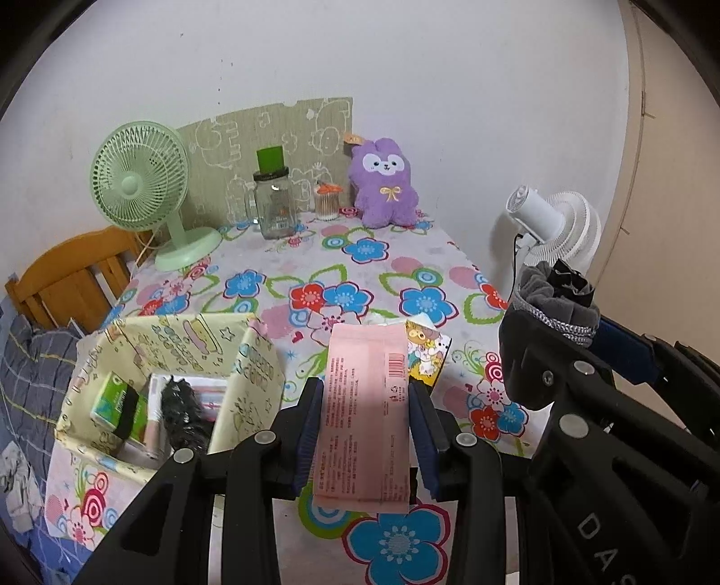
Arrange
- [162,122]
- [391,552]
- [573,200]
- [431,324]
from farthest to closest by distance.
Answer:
[573,200]
[162,122]
[431,324]
[391,552]

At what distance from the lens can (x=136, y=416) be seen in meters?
0.195

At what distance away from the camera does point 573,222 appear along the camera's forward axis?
1.756 ft

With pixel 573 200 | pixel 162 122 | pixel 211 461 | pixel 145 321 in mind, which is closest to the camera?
pixel 211 461

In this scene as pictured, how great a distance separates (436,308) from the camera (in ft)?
1.206

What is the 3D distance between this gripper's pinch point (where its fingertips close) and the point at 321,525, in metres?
0.146

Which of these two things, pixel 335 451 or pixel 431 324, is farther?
pixel 431 324

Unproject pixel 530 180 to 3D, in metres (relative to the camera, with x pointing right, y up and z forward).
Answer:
(0.530, 0.425, 0.682)

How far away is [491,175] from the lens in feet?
2.170

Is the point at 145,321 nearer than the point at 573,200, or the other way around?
the point at 145,321

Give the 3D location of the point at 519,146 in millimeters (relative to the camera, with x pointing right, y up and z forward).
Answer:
(457, 493, 604)

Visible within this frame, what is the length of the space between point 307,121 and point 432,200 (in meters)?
0.386

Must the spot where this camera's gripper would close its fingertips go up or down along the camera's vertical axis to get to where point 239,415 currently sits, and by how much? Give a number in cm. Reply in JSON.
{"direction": "down", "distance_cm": 3.2}

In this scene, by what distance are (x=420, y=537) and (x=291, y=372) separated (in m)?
0.213

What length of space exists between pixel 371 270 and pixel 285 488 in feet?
1.288

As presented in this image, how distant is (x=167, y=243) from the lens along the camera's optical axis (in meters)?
0.527

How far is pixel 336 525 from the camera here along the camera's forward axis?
175mm

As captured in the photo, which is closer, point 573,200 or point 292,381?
point 292,381

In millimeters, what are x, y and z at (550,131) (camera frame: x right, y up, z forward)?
(582, 570, 568)

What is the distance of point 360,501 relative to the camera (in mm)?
94

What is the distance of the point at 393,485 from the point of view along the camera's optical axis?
0.097 metres

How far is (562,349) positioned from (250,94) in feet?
2.247

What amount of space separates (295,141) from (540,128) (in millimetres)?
712

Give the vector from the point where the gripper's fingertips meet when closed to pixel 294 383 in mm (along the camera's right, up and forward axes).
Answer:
(-73, -38, 153)

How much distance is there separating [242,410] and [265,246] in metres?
0.415

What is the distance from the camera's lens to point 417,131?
0.560 m

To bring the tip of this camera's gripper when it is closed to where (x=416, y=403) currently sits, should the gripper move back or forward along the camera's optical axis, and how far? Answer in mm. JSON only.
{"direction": "back", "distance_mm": 27}
